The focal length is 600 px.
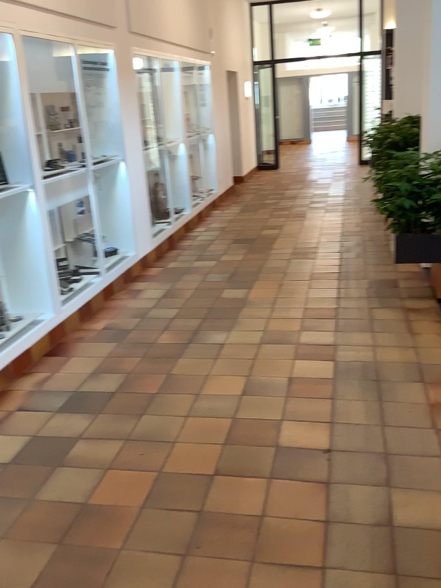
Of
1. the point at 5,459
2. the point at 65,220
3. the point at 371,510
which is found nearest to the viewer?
the point at 371,510

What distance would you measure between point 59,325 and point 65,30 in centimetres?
220

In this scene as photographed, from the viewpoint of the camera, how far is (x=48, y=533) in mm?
2445

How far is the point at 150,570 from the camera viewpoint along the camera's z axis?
2.22 m

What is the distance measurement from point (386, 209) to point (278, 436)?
94.9 inches

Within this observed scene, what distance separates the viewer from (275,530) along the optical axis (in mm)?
2367

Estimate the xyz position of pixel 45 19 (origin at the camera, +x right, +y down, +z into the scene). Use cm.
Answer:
(-122, -191, 414)

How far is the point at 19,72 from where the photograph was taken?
4017 mm

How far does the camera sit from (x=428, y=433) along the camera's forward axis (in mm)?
2932

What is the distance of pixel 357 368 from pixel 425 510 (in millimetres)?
1305

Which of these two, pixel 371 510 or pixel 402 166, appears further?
pixel 402 166

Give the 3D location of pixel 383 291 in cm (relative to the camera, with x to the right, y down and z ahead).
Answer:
(131, -2, 486)

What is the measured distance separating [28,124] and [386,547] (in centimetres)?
344

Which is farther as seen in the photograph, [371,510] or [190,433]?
[190,433]

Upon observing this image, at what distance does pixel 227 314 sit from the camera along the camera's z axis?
4.71 m

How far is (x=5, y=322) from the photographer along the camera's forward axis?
4157 mm

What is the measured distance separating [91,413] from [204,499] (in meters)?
1.03

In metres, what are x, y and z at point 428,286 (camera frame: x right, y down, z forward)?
(1.69, -0.07, 4.90)

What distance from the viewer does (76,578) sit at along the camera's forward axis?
2208 mm

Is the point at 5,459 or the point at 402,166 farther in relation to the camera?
the point at 402,166

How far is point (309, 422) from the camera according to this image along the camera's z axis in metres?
3.11

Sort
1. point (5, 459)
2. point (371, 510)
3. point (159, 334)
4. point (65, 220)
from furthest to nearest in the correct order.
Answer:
point (65, 220)
point (159, 334)
point (5, 459)
point (371, 510)

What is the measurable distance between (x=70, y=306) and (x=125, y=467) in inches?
86.4
